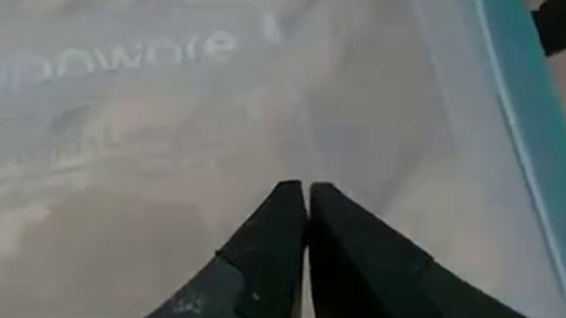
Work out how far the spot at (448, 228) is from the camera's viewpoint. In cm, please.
Approx. 17.2 centimetres.
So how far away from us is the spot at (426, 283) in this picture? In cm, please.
Approx. 6.9 centimetres.
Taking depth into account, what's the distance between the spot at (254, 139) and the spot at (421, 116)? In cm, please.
Approx. 5.3 centimetres.
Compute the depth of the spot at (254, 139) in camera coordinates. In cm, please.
Approx. 16.5 centimetres.
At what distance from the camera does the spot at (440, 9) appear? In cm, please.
Approx. 18.9 centimetres.
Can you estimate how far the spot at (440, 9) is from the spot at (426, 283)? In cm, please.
Approx. 13.9 centimetres.
